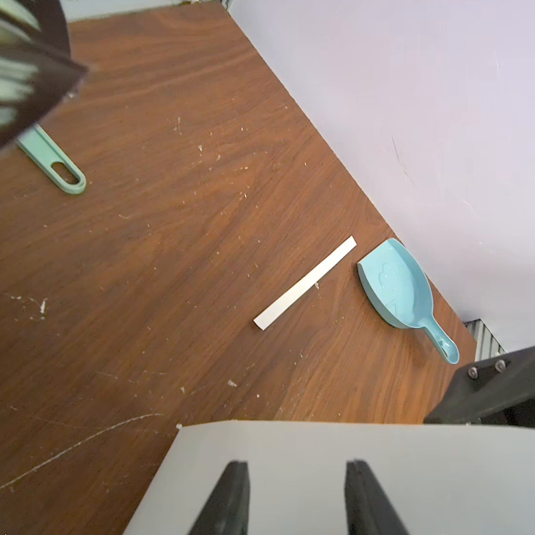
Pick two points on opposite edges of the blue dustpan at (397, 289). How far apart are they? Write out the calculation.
Real size ≈ 20.0 cm
Edges: (372, 250), (444, 359)
Size in pixels = √((444 - 372)² + (359 - 250)²) = 131 px
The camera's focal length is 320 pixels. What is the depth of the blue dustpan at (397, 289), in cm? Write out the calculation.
Distance from the camera = focal length × real size / size in pixels = 320 × 20.0 / 131 = 48.9 cm
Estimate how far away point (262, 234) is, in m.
0.39
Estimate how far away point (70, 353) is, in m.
0.24
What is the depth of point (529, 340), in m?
0.62
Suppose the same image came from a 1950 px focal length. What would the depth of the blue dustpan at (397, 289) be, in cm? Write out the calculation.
Distance from the camera = focal length × real size / size in pixels = 1950 × 20.0 / 131 = 297.7 cm
